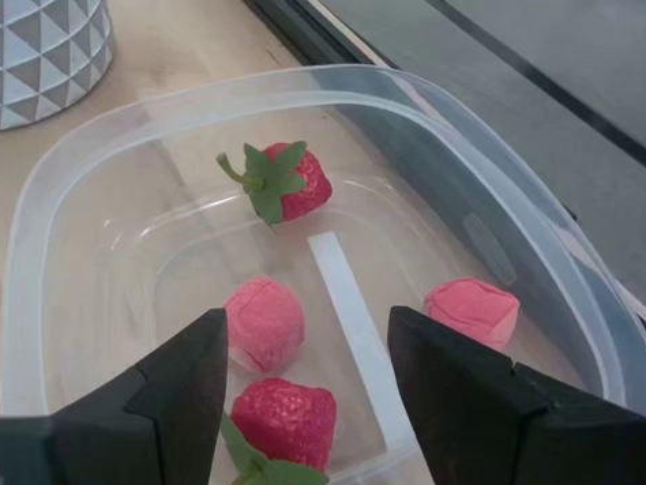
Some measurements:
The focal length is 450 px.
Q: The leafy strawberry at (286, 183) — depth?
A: 16.6 centimetres
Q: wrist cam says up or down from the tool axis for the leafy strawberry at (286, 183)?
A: up
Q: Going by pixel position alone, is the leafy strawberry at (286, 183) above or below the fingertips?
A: above
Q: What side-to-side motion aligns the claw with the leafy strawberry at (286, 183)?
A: 0.3 centimetres to the left
